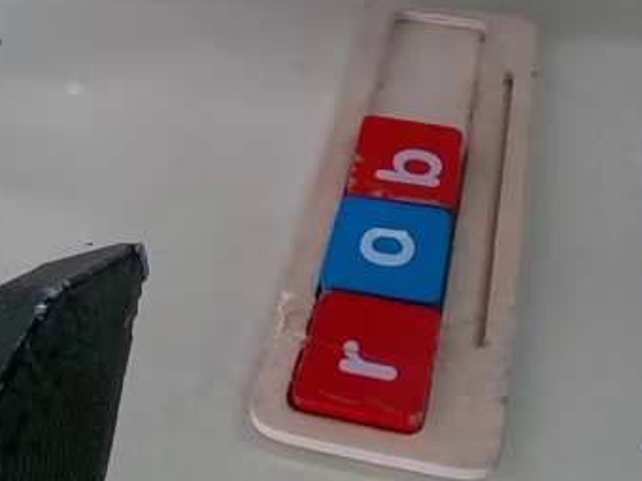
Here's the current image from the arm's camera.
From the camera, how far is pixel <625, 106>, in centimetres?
24.2cm
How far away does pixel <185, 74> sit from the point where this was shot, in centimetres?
25.4cm
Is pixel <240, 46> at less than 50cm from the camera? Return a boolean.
True
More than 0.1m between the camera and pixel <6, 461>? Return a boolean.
False
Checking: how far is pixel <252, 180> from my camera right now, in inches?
8.9in
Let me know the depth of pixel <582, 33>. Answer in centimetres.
26.5cm
